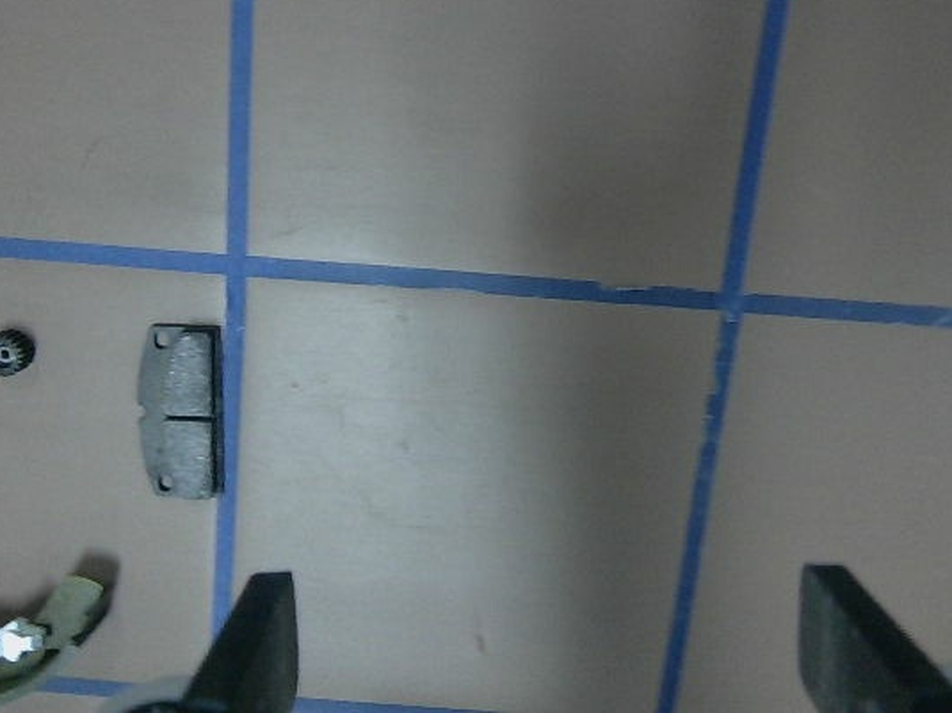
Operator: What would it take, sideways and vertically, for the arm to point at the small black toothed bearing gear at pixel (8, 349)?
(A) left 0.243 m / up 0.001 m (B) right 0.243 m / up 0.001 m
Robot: A
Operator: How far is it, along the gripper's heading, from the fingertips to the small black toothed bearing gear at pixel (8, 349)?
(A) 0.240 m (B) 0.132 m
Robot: A
